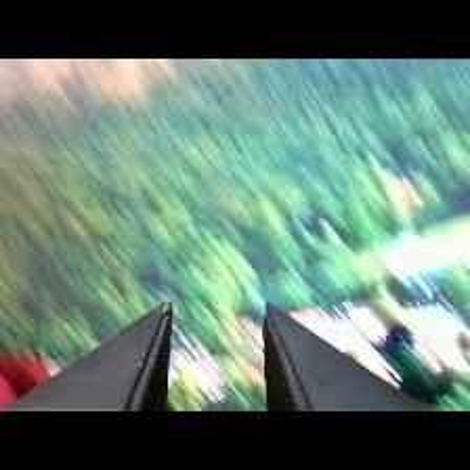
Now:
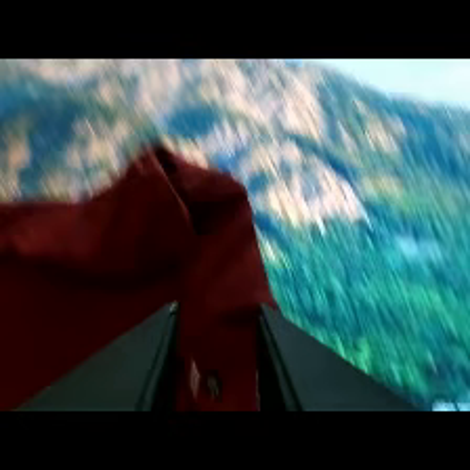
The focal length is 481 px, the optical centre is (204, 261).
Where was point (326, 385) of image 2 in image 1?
on the gripper
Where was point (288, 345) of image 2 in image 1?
on the gripper
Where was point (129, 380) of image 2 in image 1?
on the gripper
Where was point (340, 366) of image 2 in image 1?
on the gripper
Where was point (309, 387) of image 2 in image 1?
on the gripper
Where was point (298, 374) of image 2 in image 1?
on the gripper
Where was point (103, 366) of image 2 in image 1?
on the gripper
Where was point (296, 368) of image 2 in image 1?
on the gripper
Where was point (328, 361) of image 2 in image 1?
on the gripper
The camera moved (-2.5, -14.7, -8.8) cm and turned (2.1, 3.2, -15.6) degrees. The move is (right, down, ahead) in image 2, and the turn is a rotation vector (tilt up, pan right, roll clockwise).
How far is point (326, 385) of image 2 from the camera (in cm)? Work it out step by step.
Same point in image 1: it moves with the camera, so can't triangulate
Estimated depth ~ 10.8 cm
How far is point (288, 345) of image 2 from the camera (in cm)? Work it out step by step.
Same point in image 1: it moves with the camera, so can't triangulate
Estimated depth ~ 13.0 cm
